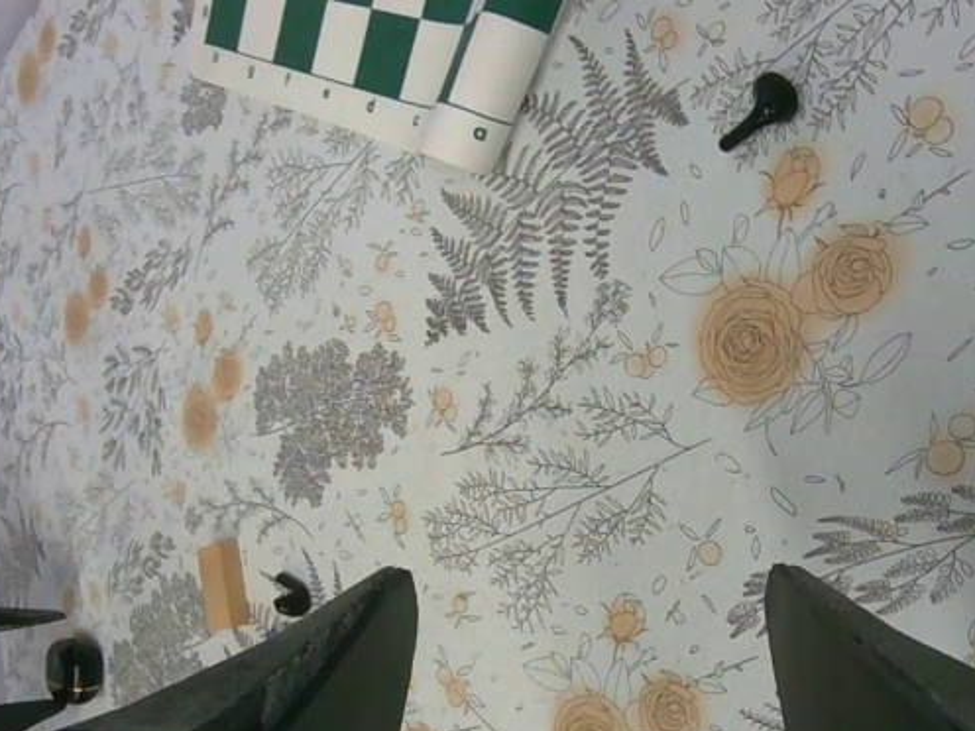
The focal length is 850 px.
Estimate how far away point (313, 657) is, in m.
0.101
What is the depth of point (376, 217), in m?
0.413
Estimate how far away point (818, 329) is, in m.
0.284
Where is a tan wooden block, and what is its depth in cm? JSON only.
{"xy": [219, 555], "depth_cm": 48.6}
